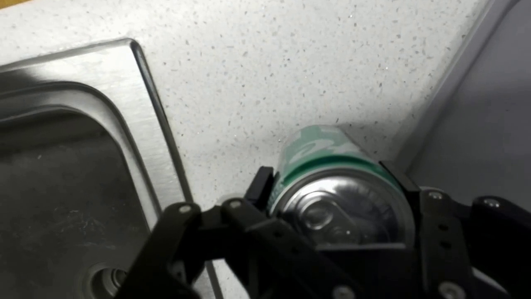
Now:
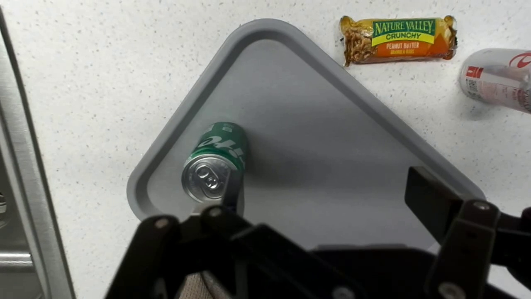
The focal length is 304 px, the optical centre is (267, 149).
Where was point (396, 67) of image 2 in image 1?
out of view
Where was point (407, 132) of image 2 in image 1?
out of view
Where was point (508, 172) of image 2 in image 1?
out of view
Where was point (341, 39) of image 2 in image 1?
out of view
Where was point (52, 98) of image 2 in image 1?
[218, 175]
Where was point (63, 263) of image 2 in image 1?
out of view
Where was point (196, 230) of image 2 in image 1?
on the gripper
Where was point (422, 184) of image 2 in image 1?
on the gripper
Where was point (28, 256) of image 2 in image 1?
out of view
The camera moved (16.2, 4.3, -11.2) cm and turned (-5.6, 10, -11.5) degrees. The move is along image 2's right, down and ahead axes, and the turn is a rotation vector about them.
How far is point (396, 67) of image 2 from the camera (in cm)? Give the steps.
In image 1: out of view, so can't triangulate
Estimated depth ≈ 34.5 cm
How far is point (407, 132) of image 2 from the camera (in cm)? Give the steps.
In image 1: out of view, so can't triangulate
Estimated depth ≈ 36.7 cm
